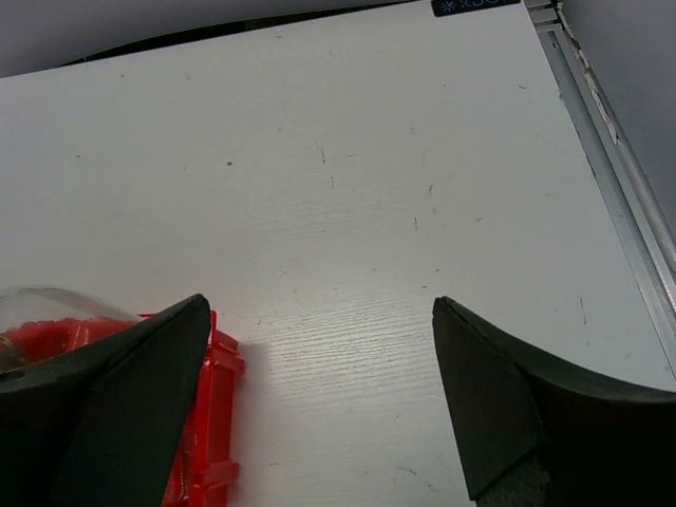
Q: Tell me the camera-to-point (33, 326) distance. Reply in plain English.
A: About 0.346 m from the camera.
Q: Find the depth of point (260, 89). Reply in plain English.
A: It's about 0.524 m away.
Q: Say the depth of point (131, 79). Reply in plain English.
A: 0.562 m, roughly.
